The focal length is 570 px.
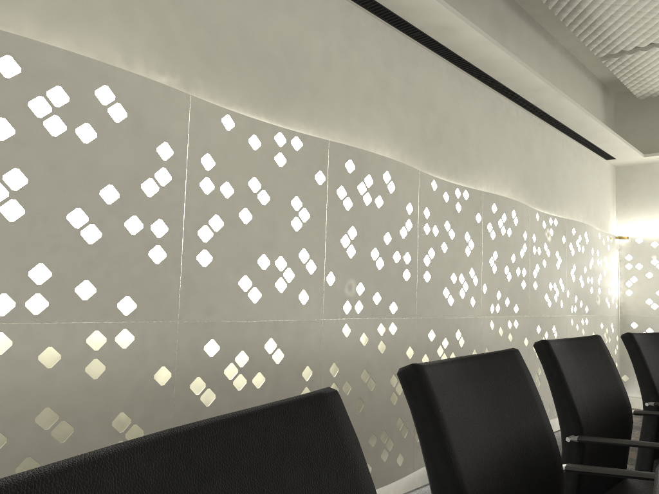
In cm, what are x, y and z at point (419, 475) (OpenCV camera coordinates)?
(41, 103, 256)

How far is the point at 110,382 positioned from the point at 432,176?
1.70 metres

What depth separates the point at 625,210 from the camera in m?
4.83

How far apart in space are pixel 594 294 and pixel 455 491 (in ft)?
12.9

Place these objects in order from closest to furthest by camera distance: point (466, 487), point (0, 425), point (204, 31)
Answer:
point (466, 487) < point (0, 425) < point (204, 31)

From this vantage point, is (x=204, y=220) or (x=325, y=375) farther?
(x=325, y=375)

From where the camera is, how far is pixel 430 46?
2675 millimetres

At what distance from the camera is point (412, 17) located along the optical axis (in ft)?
7.89

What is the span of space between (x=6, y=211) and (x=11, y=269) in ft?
0.47

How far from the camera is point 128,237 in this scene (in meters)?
1.50

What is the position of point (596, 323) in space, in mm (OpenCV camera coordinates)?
(1984, 571, 4235)

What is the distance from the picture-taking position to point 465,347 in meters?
2.76

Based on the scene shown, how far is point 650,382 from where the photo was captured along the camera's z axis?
1.79m

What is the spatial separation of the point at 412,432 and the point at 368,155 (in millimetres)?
1181

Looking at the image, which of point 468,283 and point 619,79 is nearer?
point 468,283

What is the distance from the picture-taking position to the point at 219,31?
1809mm

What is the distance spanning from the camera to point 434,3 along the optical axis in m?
2.28

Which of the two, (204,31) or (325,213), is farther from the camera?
(325,213)

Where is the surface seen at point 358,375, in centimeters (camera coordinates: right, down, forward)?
(11, 49, 218)

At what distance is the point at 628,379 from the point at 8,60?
4.91m

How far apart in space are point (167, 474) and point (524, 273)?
335 cm

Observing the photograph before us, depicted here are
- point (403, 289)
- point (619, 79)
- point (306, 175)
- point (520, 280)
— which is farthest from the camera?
point (619, 79)

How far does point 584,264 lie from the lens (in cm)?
408
